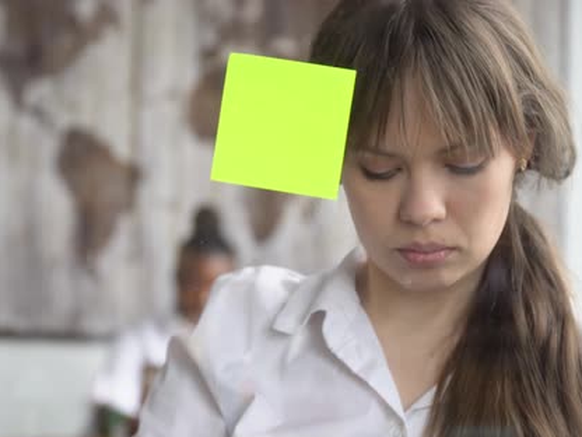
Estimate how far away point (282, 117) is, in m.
1.614
